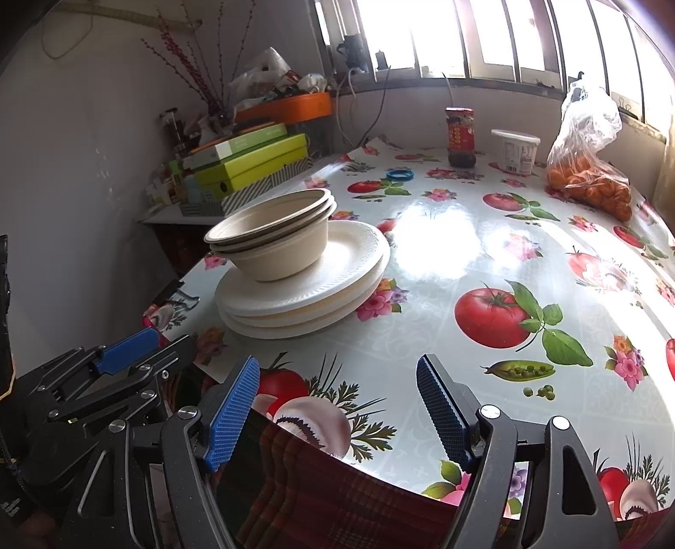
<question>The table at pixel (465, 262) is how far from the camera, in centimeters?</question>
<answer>about 24.6 cm</answer>
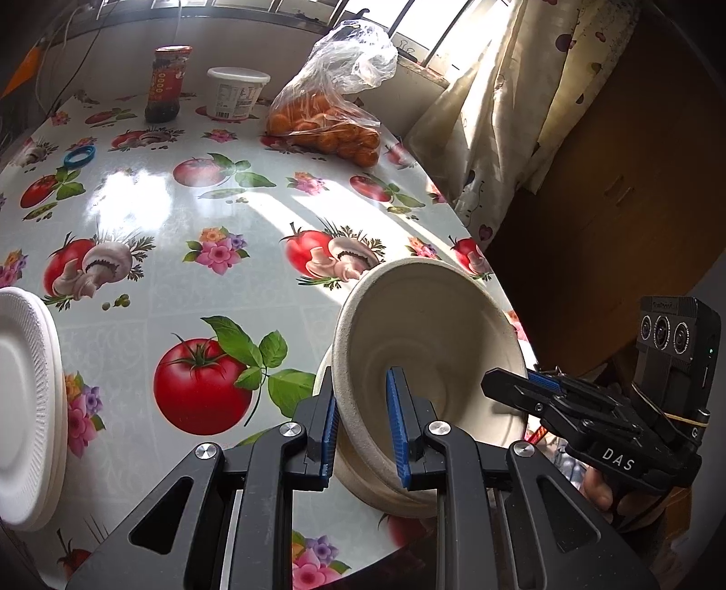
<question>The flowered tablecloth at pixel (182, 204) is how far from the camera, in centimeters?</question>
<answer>about 22.8 cm</answer>
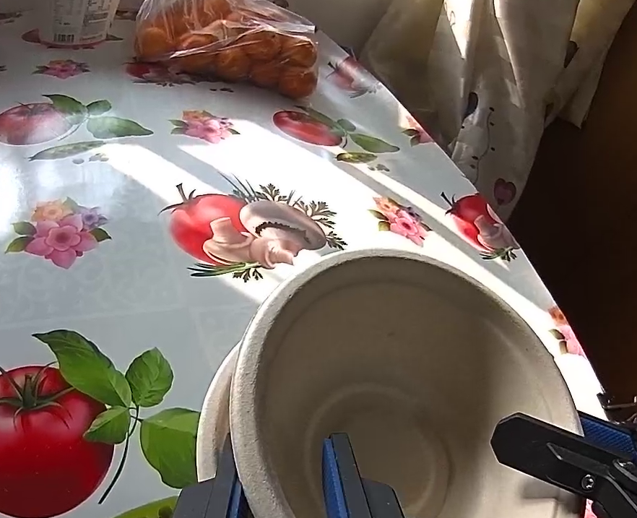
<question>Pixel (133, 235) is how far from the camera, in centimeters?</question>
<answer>about 23.4 cm</answer>
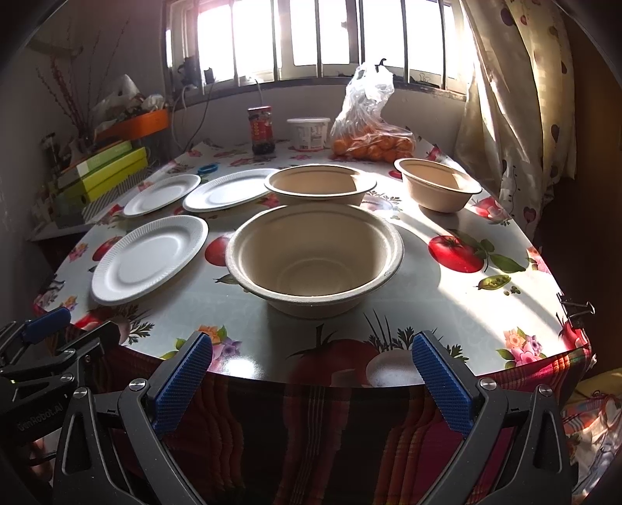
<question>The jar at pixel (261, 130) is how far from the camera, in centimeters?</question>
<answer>about 55.4 cm</answer>
